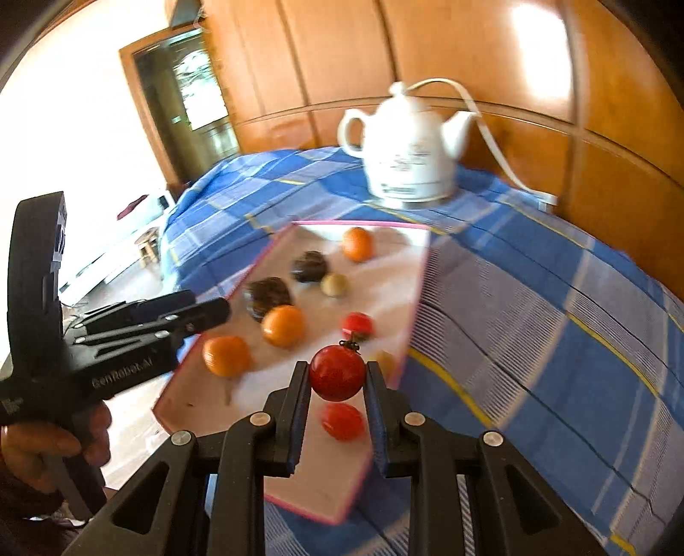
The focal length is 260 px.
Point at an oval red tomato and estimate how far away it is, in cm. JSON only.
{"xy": [357, 325], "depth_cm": 21.1}
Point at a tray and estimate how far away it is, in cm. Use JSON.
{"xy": [200, 402], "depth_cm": 20.8}
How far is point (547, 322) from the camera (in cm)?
19.7
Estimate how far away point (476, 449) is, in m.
0.065
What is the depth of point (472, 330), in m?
0.211
